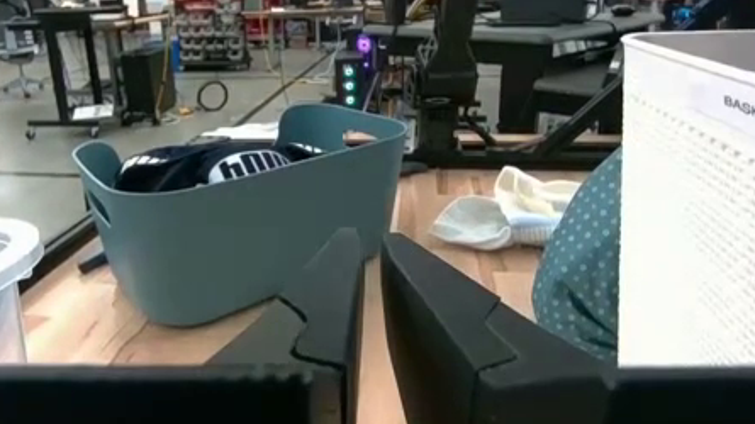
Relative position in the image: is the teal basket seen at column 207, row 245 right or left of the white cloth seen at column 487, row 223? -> Left.
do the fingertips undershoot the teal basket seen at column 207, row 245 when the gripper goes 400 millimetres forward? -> No.
